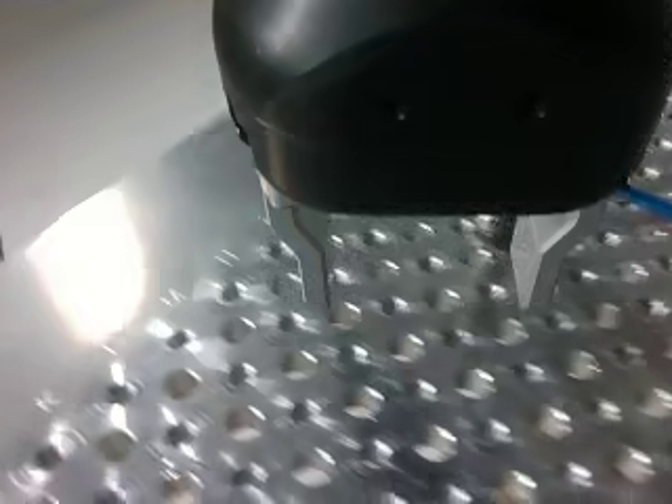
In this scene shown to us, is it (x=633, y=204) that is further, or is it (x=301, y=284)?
(x=633, y=204)

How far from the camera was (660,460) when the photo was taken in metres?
0.143

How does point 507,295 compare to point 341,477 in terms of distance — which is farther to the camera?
point 507,295

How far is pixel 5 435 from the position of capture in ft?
0.498

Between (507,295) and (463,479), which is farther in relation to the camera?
(507,295)

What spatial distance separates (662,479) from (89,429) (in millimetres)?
133

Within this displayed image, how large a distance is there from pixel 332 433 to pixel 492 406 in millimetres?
40

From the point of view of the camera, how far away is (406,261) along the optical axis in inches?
7.43

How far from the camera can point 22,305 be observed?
180mm

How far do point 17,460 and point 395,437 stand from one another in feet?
0.280

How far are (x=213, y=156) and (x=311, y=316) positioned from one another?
0.080 m

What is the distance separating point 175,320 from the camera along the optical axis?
0.573 feet

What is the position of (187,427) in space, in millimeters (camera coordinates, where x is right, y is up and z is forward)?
(-35, -41, 152)

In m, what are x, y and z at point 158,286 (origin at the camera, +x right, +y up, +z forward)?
(-0.050, -0.010, 0.183)

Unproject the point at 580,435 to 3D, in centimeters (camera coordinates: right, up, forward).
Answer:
(5.8, -4.4, 14.8)

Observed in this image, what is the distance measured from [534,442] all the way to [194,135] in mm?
157

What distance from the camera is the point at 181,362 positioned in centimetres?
16.5

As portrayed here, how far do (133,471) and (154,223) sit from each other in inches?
3.21

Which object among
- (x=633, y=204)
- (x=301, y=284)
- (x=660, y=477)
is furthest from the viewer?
(x=633, y=204)

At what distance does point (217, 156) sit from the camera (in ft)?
0.739

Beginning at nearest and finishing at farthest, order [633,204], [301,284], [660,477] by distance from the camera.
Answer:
[660,477]
[301,284]
[633,204]

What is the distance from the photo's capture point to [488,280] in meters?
0.183

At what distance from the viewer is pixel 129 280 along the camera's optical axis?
0.608 feet
